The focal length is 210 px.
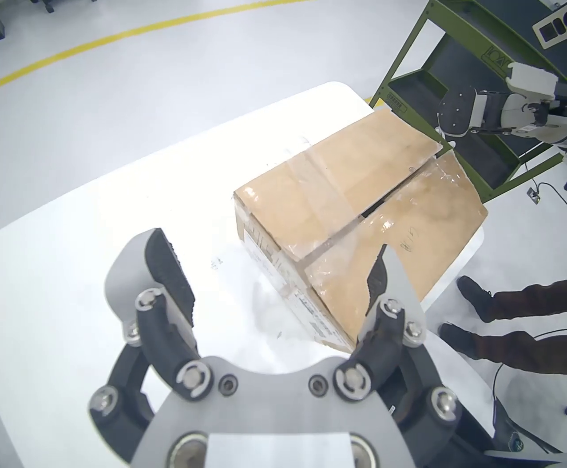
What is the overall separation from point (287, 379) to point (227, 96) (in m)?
1.652

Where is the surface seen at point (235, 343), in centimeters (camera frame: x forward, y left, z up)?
(34.3, 7.8, -18.1)

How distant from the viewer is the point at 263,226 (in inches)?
9.53

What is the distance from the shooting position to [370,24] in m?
2.072

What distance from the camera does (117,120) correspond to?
115.7cm

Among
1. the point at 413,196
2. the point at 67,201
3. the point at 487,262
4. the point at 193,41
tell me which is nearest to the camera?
the point at 413,196

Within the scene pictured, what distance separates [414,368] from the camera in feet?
0.254

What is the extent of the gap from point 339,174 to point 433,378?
0.835 feet

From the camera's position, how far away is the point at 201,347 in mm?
330

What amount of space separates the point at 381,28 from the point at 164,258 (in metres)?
3.098

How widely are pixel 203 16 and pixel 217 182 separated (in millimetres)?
2167

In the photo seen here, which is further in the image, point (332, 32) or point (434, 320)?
point (332, 32)

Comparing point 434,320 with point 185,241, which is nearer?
point 185,241

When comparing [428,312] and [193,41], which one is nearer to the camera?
[428,312]

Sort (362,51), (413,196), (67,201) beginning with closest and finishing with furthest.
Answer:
(413,196) < (67,201) < (362,51)

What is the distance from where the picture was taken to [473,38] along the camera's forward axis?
1.986 ft

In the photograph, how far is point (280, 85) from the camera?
148.7 cm

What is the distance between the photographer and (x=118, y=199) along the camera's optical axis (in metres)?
0.387

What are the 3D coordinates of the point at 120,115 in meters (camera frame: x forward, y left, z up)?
(1.169, 0.967, 0.701)

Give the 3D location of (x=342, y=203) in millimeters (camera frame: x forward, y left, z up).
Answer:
(272, -75, 38)

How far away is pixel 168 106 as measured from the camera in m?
1.252

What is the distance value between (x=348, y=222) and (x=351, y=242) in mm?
25

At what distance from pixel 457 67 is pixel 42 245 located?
161.7cm
